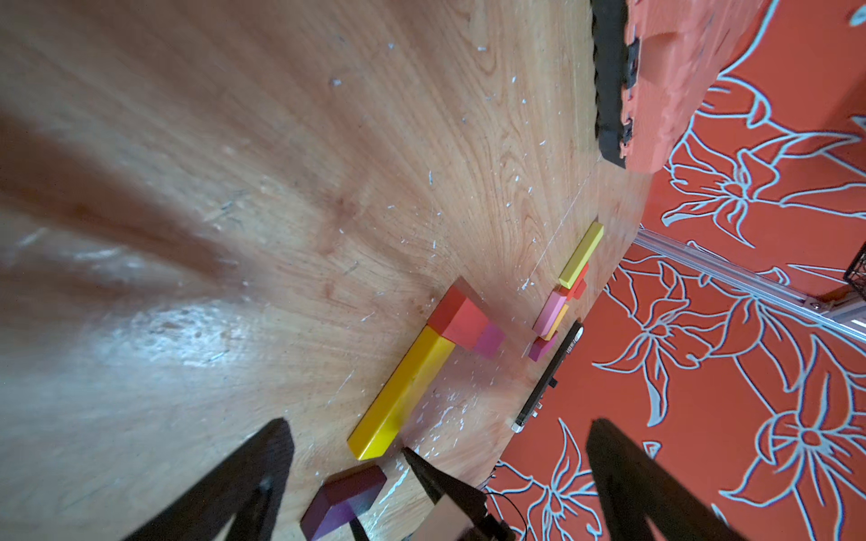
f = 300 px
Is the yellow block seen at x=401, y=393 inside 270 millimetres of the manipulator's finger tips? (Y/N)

Y.

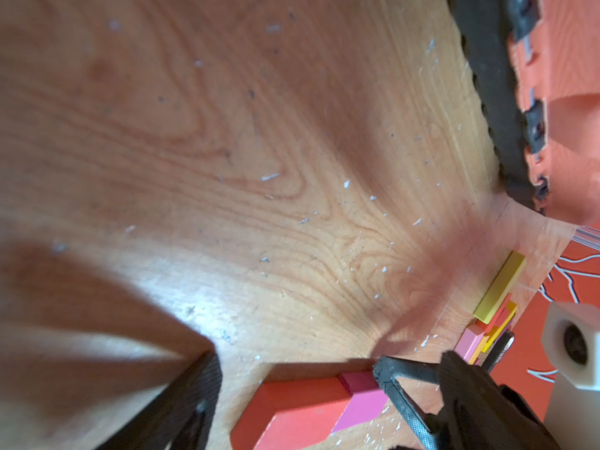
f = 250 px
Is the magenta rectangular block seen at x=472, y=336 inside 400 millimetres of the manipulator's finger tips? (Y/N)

Y.

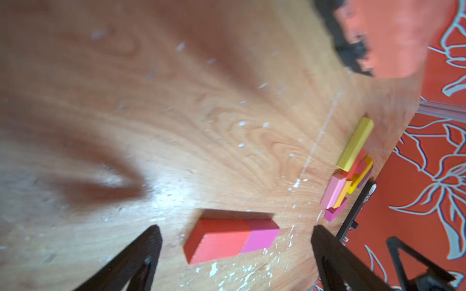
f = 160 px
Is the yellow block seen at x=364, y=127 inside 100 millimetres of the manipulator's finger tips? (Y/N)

N.

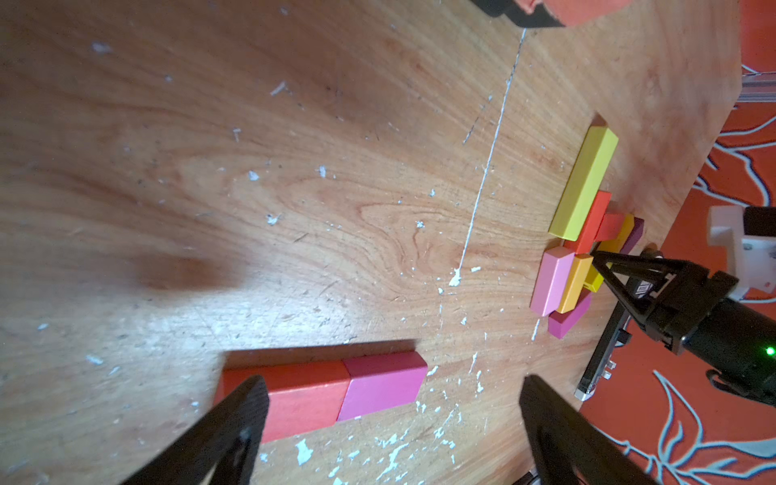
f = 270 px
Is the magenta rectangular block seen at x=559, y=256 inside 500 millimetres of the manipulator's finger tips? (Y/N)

Y.

